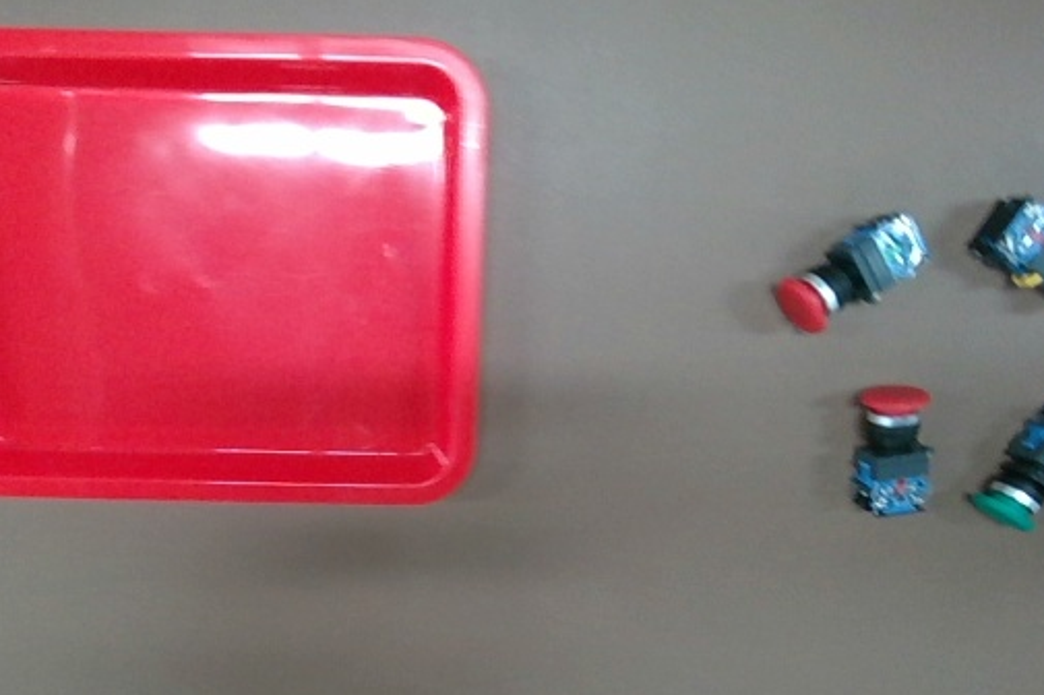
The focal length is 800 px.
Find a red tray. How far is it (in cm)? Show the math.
Pixel: (176, 269)
Edge pixels: (171, 499), (183, 33)
Apparent size = sqrt((183 - 171)^2 + (499 - 33)^2) = 466 px
Physical size: about 26.2 cm
Distance = focal length * physical size / apparent size = 800 * 26.2 / 466 = 45.0 cm
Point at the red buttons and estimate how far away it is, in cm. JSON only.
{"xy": [848, 274], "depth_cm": 46.9}
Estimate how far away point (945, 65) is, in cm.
45.9
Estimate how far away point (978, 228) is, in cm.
48.3
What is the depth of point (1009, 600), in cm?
55.0
